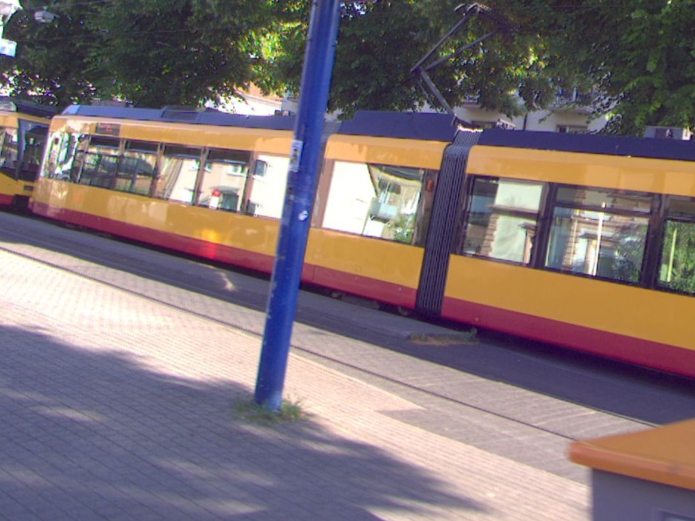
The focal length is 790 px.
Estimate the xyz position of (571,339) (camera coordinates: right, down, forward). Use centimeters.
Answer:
(314, 109, 1079)

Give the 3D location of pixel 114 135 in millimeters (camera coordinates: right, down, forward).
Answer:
(-5595, -2991, 20995)

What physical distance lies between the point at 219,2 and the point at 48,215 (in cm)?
716

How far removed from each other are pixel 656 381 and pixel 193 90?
898 inches

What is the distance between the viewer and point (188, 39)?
29.5 meters

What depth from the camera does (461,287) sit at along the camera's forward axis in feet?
40.2

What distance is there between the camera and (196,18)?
2690 centimetres

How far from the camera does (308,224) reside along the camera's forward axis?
568 centimetres

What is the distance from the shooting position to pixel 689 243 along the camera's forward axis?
39.9 ft

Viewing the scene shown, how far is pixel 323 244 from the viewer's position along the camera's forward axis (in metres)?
14.7

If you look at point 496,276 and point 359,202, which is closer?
point 496,276

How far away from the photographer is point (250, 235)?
16.3 metres

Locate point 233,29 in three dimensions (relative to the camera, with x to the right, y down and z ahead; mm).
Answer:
(-3702, -7518, 27541)

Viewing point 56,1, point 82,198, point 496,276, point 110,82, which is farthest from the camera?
point 56,1

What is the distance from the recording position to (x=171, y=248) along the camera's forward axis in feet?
60.4

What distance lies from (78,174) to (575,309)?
15.6m

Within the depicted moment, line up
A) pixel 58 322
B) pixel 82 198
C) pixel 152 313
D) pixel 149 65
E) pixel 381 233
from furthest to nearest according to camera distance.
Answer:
pixel 149 65 > pixel 82 198 > pixel 381 233 > pixel 152 313 > pixel 58 322

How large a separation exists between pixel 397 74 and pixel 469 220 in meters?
9.89

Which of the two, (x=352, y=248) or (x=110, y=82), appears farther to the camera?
(x=110, y=82)

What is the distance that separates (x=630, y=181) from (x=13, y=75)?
109 ft

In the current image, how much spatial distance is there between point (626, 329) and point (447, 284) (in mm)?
3172

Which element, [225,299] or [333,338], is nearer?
[333,338]

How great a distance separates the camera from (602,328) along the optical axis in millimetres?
10464
